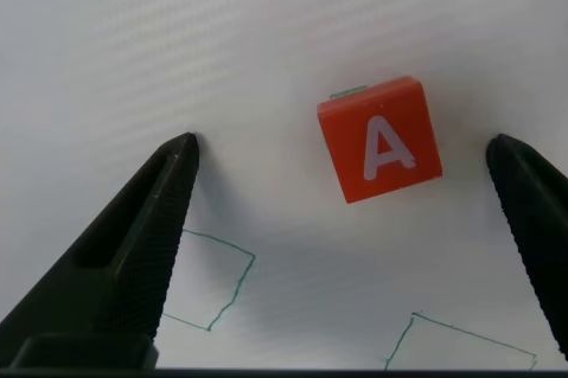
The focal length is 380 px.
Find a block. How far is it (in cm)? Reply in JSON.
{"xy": [376, 123], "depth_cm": 10.4}
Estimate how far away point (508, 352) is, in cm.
15.1
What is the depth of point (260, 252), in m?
0.137
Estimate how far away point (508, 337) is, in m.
0.148
